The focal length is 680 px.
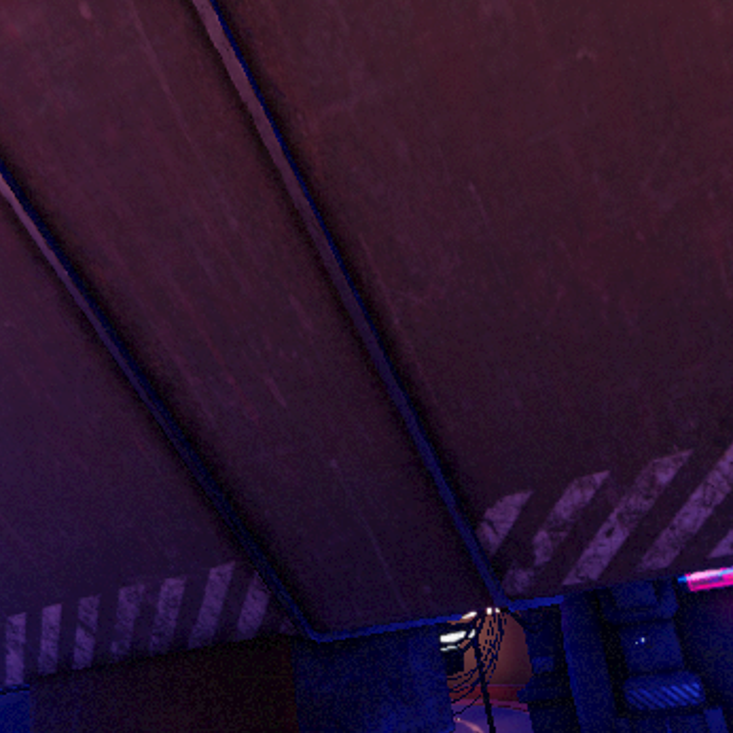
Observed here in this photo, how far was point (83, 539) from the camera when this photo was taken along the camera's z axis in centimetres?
481

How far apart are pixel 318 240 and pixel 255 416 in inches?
46.8

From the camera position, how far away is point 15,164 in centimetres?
356

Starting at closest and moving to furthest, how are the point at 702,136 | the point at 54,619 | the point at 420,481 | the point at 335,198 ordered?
the point at 702,136 < the point at 335,198 < the point at 420,481 < the point at 54,619

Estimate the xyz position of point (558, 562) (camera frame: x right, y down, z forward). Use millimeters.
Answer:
(1150, 1183, 3979)

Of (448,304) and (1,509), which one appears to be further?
(1,509)

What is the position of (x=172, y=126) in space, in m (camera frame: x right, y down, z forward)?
(-0.91, -1.12, 3.29)

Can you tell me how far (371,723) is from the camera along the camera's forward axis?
544 centimetres

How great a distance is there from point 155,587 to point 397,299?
2970mm

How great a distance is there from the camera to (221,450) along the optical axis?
4.14 metres

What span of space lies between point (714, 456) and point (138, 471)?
341 cm

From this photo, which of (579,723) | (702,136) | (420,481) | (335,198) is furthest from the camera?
(579,723)

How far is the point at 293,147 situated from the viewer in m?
3.21

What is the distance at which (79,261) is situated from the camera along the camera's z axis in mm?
3745

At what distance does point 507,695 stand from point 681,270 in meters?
64.9

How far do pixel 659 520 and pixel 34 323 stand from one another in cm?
374

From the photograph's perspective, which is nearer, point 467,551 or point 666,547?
point 666,547

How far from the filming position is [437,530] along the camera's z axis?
407 cm

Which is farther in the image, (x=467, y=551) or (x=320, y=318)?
(x=467, y=551)

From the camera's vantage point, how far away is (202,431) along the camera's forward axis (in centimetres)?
411

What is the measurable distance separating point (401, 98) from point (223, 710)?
4.31 metres

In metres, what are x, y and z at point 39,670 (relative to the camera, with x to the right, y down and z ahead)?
(-2.83, 2.64, 5.74)

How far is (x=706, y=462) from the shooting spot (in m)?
3.47
